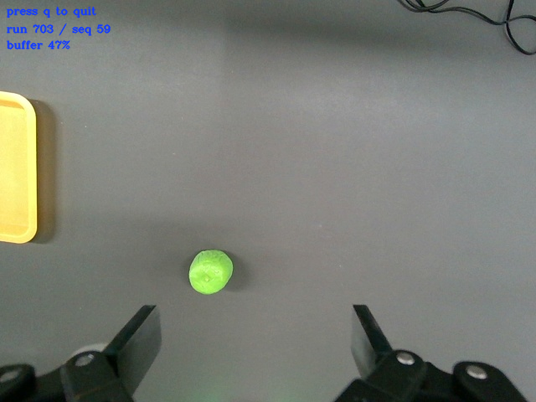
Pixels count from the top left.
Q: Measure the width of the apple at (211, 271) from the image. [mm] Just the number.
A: 79
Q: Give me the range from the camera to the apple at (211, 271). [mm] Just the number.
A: 540
